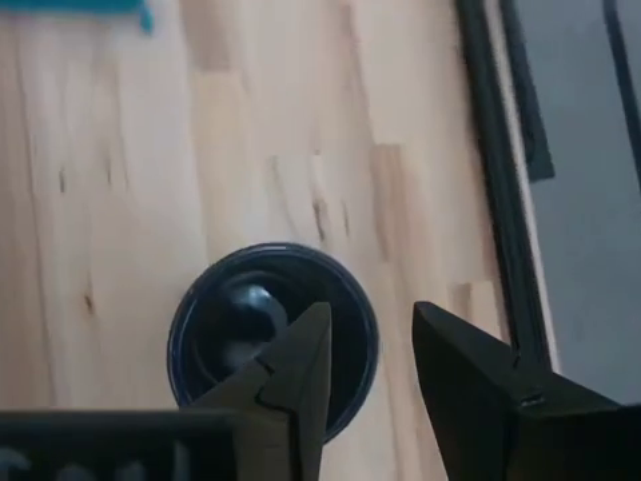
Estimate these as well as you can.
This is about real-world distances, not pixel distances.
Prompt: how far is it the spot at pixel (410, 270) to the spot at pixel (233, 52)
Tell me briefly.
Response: I'd say 8.1in.

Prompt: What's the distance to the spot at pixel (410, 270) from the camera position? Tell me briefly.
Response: Estimated at 13.0in.

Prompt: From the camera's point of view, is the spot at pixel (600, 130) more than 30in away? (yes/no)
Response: Yes.

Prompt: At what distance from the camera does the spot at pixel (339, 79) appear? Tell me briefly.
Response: Roughly 13.1in from the viewpoint.

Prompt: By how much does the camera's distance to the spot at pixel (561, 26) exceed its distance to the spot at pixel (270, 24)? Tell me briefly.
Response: Something like 50.5in.

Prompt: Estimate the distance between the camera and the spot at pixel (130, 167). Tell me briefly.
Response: Depth: 11.1in.

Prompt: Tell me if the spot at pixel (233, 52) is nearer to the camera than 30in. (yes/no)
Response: Yes.

